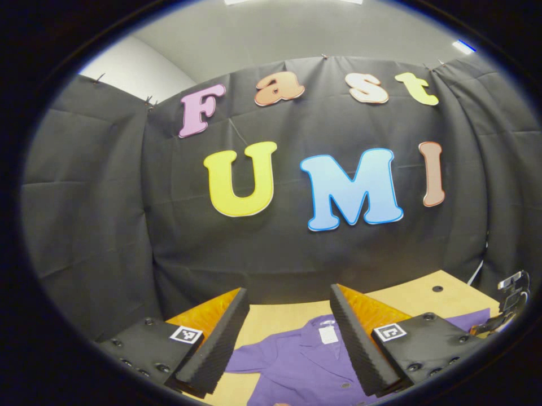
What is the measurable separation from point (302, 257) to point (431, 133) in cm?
98.1

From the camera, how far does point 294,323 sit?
23.24 inches

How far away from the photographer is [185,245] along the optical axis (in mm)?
919

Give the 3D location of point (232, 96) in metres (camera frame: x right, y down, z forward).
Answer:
(-0.262, -0.771, 0.947)

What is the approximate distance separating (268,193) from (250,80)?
34.87 inches

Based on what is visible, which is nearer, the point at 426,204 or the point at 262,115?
the point at 426,204

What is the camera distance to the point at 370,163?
66.6 centimetres

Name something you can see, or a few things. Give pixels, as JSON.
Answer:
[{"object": "grey ceiling", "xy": [277, 27]}]

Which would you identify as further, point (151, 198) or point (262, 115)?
point (151, 198)

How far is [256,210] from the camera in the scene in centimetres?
82.0

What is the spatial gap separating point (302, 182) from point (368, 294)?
0.69 metres

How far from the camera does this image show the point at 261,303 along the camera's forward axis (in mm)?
791

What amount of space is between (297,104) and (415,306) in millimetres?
1238

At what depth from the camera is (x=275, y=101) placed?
86.1cm

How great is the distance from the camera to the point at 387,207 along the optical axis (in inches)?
25.97

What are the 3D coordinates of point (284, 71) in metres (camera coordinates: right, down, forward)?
(0.059, -0.947, 0.856)

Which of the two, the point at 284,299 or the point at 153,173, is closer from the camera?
the point at 284,299

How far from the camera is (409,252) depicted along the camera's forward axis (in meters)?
0.67
